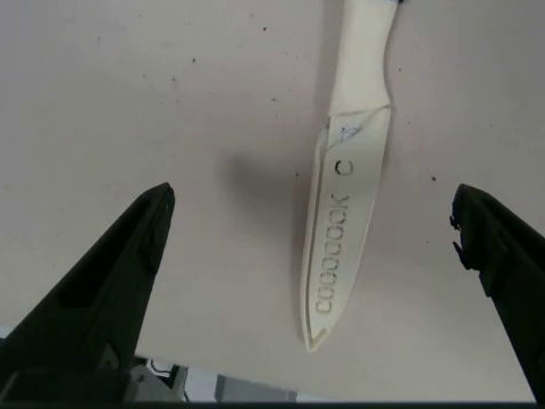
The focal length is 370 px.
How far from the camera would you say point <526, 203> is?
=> Looks like 15.2 centimeters.
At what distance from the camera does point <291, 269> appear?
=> Roughly 17.2 centimeters from the viewpoint.
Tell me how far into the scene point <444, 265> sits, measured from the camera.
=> 16.3 centimeters from the camera.
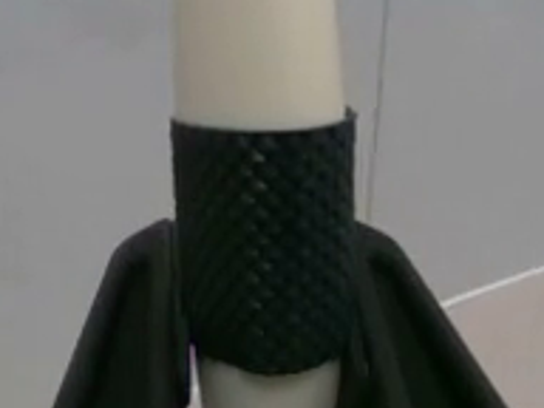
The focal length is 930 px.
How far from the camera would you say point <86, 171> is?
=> Looks like 48.2 centimeters.
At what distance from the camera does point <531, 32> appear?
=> Roughly 58.8 centimeters from the viewpoint.
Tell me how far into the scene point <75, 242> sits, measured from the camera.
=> 49.6 centimeters from the camera.
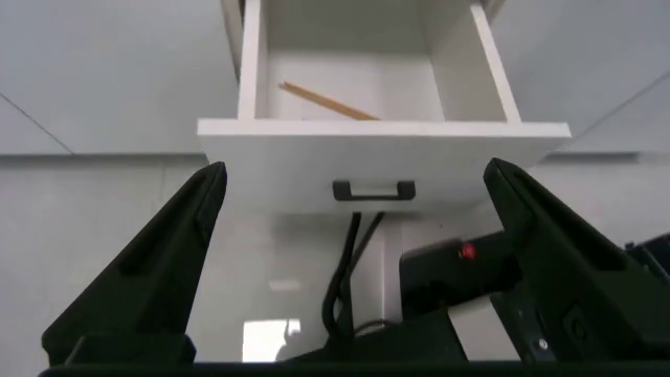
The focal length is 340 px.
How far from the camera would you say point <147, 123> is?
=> Looks like 62.3 centimeters.
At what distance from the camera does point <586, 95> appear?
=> Roughly 65.2 centimeters from the viewpoint.
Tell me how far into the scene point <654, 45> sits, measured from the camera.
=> 54.6 centimeters from the camera.
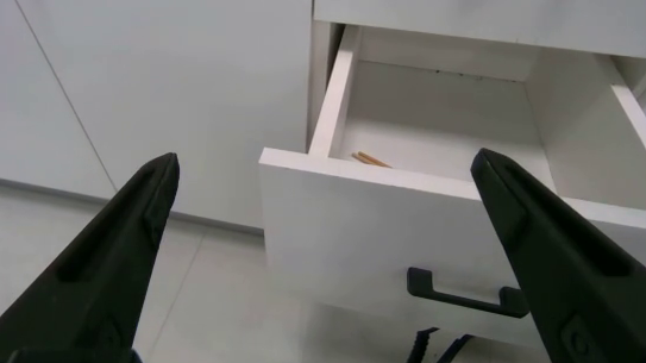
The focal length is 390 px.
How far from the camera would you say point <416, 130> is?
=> Looks like 57.6 centimeters.
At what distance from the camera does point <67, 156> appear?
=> Roughly 66.4 centimeters from the viewpoint.
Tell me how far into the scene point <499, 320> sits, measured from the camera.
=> 37.8 centimeters from the camera.
